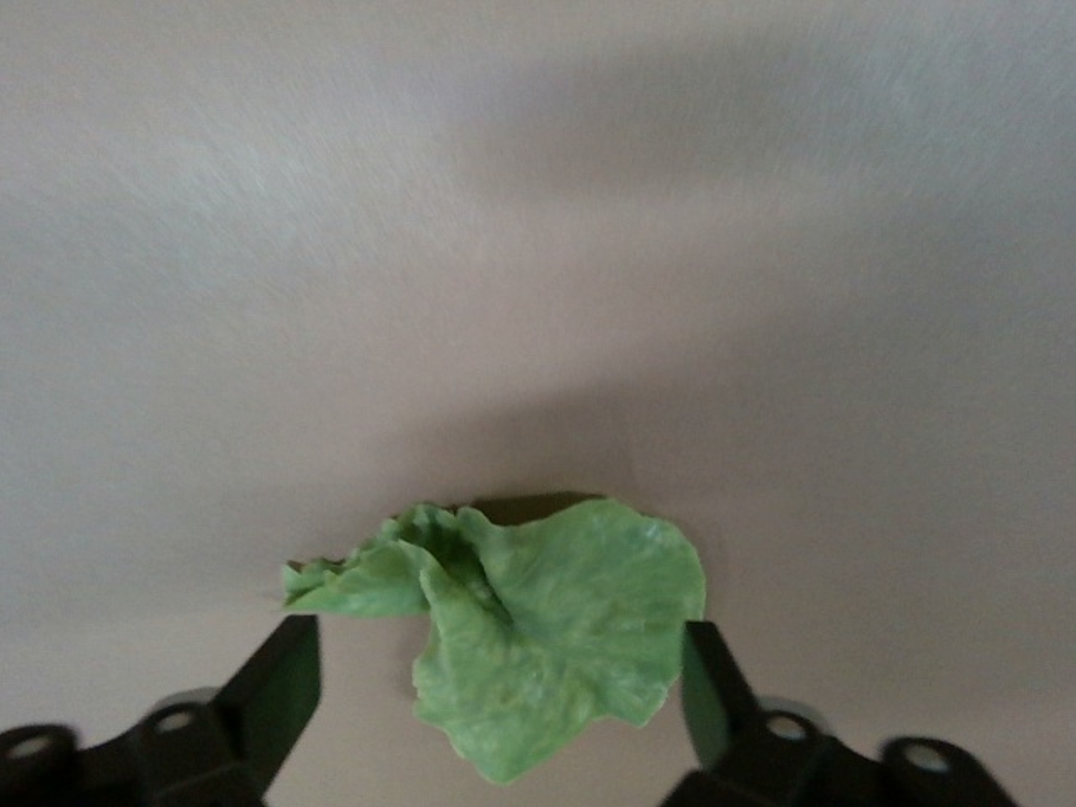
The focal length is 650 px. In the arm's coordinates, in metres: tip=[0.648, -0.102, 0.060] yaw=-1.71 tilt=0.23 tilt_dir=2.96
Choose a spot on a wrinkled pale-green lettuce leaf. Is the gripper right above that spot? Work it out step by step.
Wrinkled pale-green lettuce leaf: at (547, 631)
Where the gripper would land: (512, 550)
Offset right in the image ≈ 0.011 m
Offset up in the image ≈ -0.037 m
Image right, in the arm's axes = (cos(yaw), sin(yaw)) = (cos(-1.71), sin(-1.71)) = (-0.139, -0.990)
Image up, in the arm's axes = (-sin(yaw), cos(yaw)) = (0.990, -0.139)
Move = offset right · image right + offset up · image up = 0.011 · (-0.139, -0.990) + (-0.037) · (0.990, -0.139) = (-0.038, -0.006) m
Goal = tip + move = (0.648, -0.102) + (-0.038, -0.006) = (0.610, -0.108) m
Length of the move = √((-0.038)² + (-0.006)²) = 0.038 m
Lined up (within 0.02 m)? 0.038 ≥ 0.02, so no
